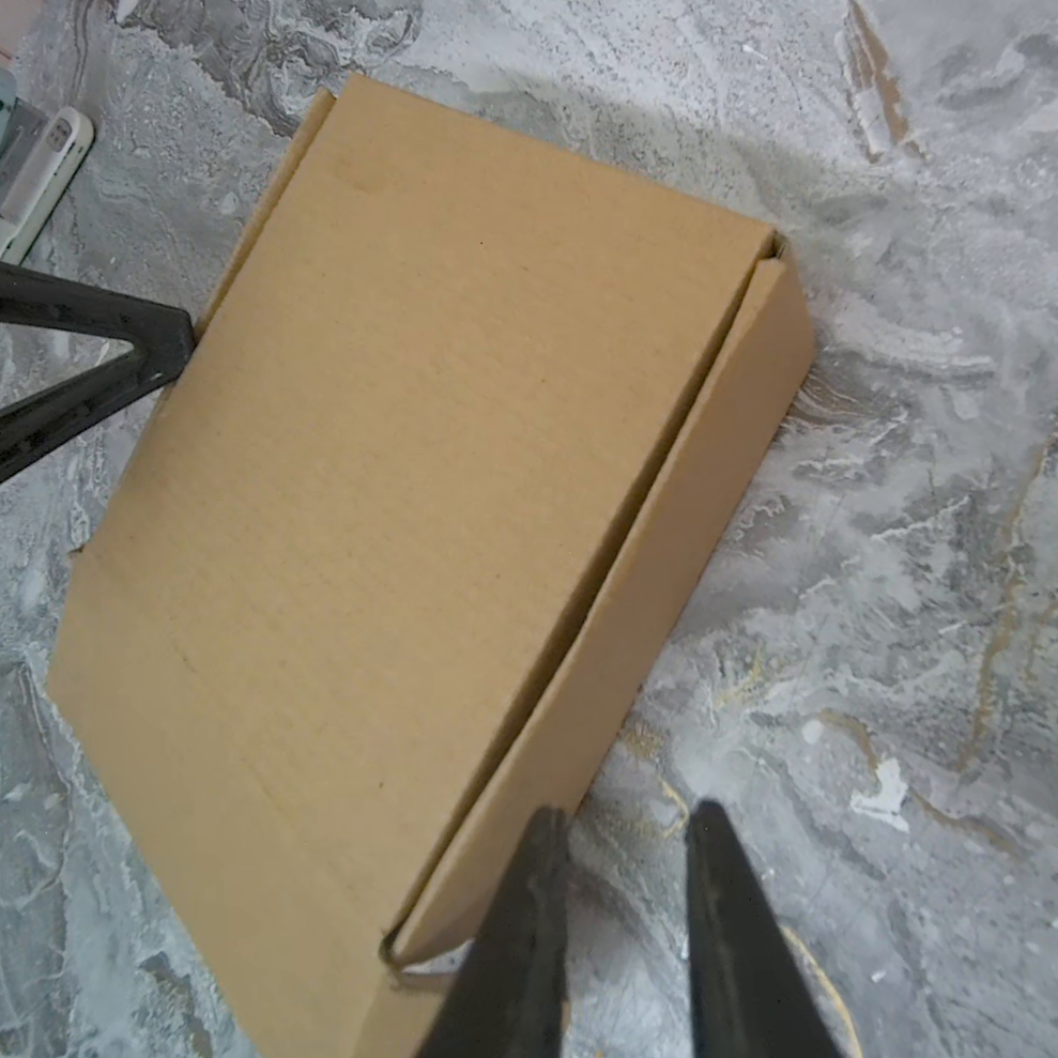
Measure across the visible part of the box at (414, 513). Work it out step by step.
True span ≈ 17.9 cm
Edges: (193, 937), (597, 164)
Span in pixels = √((597 - 193)² + (937 - 164)²) = 872 px
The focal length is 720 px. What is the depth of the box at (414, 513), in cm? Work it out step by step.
Depth = focal length × true span / span in pixels = 720 × 17.9 / 872 = 14.8 cm
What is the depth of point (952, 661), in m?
0.16
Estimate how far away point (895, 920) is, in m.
0.15
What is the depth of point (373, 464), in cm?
16.2
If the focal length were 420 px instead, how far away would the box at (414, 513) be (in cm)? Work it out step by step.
Depth = focal length × true span / span in pixels = 420 × 17.9 / 872 = 8.6 cm
